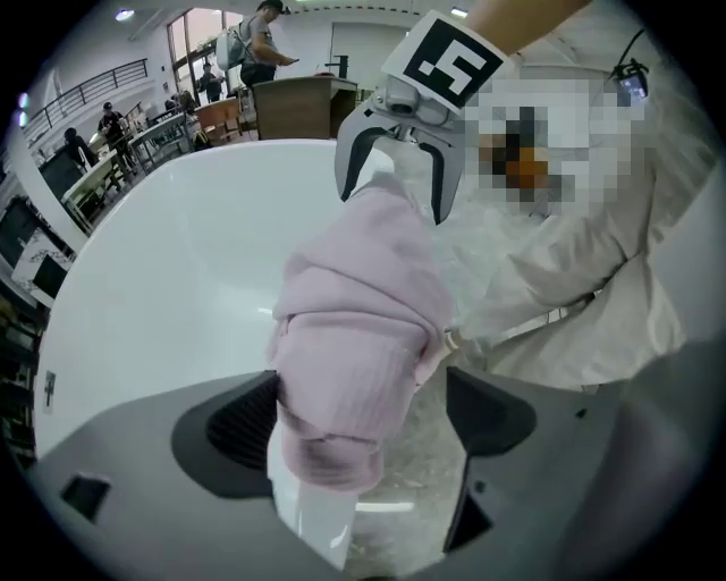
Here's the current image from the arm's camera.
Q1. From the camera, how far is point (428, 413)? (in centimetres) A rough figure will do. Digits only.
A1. 55

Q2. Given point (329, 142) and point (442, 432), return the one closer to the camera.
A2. point (329, 142)

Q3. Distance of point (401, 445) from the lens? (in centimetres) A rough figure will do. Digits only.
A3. 48

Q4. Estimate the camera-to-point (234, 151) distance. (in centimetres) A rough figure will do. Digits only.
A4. 29

